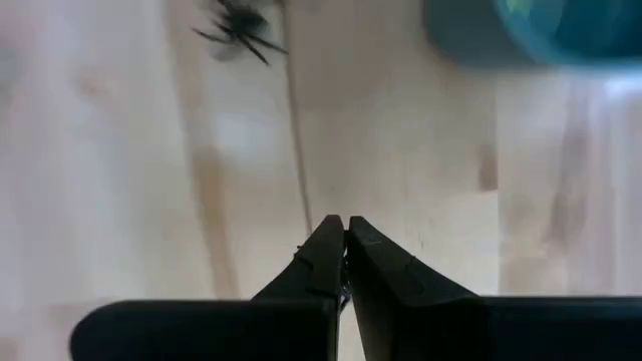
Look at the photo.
[request] What's the depth of pixel (608, 52) in this frame?
A: 41 cm B: 13 cm C: 23 cm D: 7 cm
[reply] B
[request] What's the z-distance of the black spider at (239, 25) from the camera?
A: 12 cm B: 45 cm C: 23 cm D: 84 cm
[reply] A
[request] the depth at pixel (303, 218)?
A: 7 cm B: 14 cm
[reply] B
[request] Checking: how far is pixel (186, 55) from my camera right now?
A: 20 cm B: 12 cm
[reply] B
[request] Let me know the depth of pixel (339, 184).
A: 14 cm B: 27 cm
[reply] A
[request] The black spider at (239, 25) and pixel (608, 52): distance?
A: 14 cm B: 10 cm
[reply] A
[request] Less than 8 cm from the camera: is that where pixel (346, 327) is?
A: Yes B: No
[reply] B
[request] So how far away from us is pixel (555, 41) in this picture?
A: 19 cm B: 9 cm C: 13 cm D: 27 cm
[reply] C
